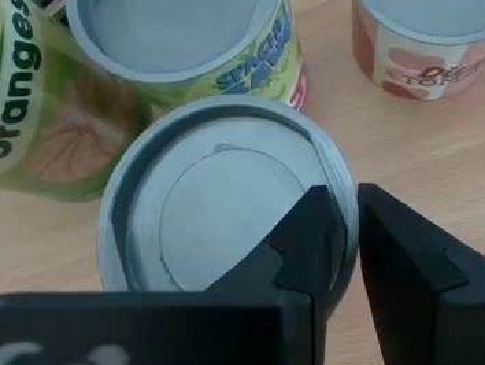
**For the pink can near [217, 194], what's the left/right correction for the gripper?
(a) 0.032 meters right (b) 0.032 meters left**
b

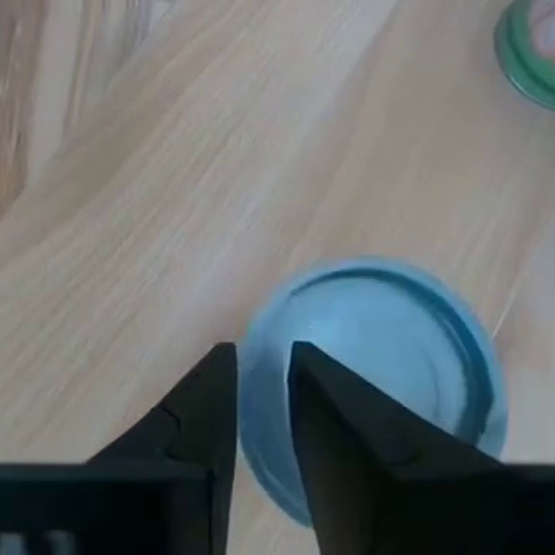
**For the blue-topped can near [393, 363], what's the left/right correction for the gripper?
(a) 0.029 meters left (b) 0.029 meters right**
b

